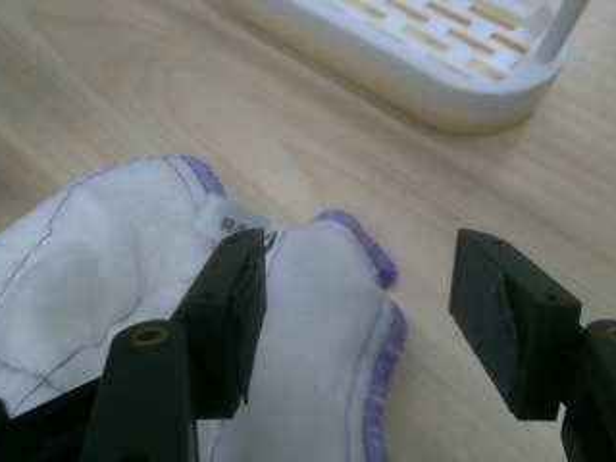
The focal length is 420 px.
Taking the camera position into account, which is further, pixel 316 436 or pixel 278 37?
pixel 278 37

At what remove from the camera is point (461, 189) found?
0.159 metres

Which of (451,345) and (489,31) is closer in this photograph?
(451,345)

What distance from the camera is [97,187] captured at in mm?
146

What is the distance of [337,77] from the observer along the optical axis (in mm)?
184

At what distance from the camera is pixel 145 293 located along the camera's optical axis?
123 millimetres

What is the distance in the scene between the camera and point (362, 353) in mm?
101

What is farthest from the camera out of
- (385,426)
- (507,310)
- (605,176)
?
(605,176)

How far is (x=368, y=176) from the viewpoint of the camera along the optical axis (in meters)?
0.165

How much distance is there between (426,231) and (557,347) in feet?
0.289

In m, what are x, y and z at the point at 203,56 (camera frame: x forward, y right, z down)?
(0.195, -0.048, -0.081)

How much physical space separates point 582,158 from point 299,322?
5.30 inches

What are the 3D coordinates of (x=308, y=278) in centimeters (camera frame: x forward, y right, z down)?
(10.7, 0.0, 1.2)

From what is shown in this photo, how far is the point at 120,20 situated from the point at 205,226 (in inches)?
5.58

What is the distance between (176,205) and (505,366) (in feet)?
0.330

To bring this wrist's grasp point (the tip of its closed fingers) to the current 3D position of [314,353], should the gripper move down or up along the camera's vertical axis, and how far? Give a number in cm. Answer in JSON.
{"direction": "down", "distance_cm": 2.2}

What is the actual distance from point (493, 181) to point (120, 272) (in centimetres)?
13.6

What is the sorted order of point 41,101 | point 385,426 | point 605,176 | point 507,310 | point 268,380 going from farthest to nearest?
point 41,101, point 605,176, point 385,426, point 268,380, point 507,310

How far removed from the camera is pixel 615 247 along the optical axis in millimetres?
146

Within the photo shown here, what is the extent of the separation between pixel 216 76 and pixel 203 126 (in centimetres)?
2.7

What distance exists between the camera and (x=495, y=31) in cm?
17.1

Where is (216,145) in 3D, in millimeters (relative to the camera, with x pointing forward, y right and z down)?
(176, -38, -36)

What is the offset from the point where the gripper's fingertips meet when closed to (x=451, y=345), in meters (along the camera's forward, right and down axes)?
(0.026, 0.036, 0.032)

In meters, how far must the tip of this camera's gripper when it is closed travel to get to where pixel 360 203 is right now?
0.052

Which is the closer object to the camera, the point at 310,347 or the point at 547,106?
the point at 310,347

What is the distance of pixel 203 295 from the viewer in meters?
0.068

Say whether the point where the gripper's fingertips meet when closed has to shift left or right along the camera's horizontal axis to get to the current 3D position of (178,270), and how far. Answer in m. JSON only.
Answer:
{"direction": "left", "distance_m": 0.051}
